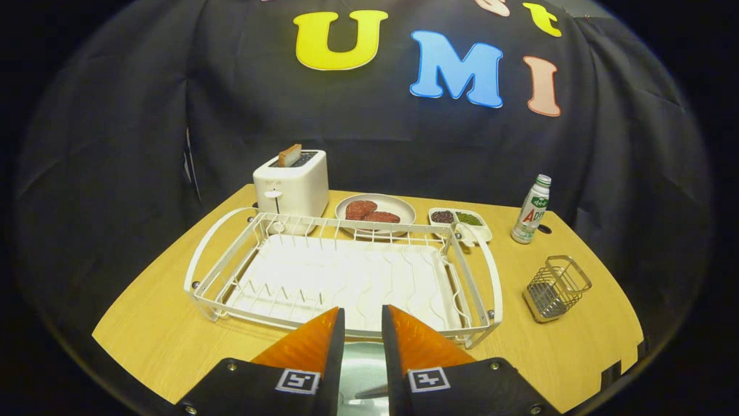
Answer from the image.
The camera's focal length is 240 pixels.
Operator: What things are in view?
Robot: A toaster with bread, a dish rack, a plate of patties, a divided dish, a bottle, a wire basket, a table, a dark curtain with letters, and a gripper.
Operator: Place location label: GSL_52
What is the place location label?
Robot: GSL_52
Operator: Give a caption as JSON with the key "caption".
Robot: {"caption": "A gripper faces a table with a white dish rack, a toaster and food"}
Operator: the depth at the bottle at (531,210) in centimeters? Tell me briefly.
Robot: Depth: 46.7 centimetres.
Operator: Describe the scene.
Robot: A wooden table stands in front of a dark curtain decorated with large colourful letters. On it are a white dish rack, a toaster with bread in it, a plate of brown patties, a divided white dish, a bottle and a small wire basket. Two orange gripper fingers reach in from the bottom edge.
